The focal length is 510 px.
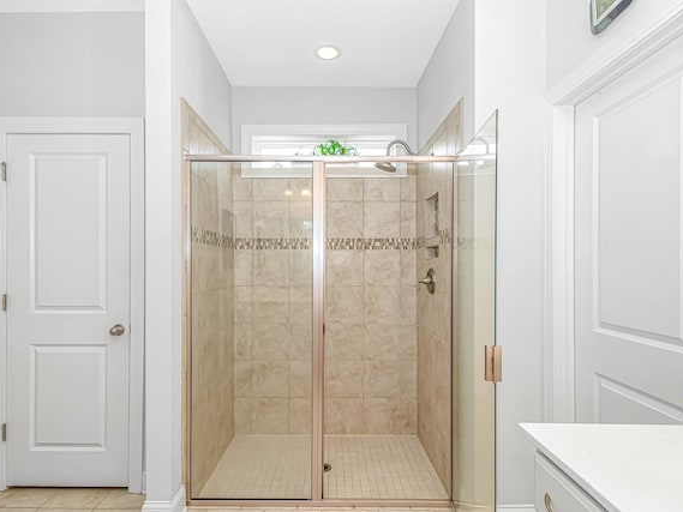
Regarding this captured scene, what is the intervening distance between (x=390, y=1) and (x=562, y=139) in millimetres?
1184

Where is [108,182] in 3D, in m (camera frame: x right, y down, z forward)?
(-1.27, -0.40, 2.79)

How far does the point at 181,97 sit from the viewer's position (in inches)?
99.5

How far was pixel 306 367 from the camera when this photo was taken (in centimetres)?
267

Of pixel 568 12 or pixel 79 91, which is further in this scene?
pixel 79 91

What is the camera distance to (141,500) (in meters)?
2.65

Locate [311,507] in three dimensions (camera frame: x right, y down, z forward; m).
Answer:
(-0.15, 1.28, 2.61)

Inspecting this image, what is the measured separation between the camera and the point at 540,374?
2.30m

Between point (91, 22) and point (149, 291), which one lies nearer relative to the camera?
point (149, 291)

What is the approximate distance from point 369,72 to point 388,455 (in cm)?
253

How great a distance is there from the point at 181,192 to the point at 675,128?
204 centimetres

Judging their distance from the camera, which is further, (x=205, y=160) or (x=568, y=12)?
(x=205, y=160)

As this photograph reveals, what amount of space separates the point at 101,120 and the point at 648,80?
2.55 m

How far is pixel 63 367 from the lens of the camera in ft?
9.14

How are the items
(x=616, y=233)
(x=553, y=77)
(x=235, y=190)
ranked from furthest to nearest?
(x=235, y=190) > (x=553, y=77) > (x=616, y=233)

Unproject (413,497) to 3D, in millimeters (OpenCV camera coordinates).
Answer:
(373, 1251, 2673)

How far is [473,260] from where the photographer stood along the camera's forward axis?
2.29 metres

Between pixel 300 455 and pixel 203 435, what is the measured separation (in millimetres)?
508

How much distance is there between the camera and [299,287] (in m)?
2.68

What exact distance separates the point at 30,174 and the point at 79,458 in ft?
5.18

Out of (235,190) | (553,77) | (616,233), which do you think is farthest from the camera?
(235,190)

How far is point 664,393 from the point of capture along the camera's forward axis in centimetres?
160

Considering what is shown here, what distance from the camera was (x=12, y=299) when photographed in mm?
2783
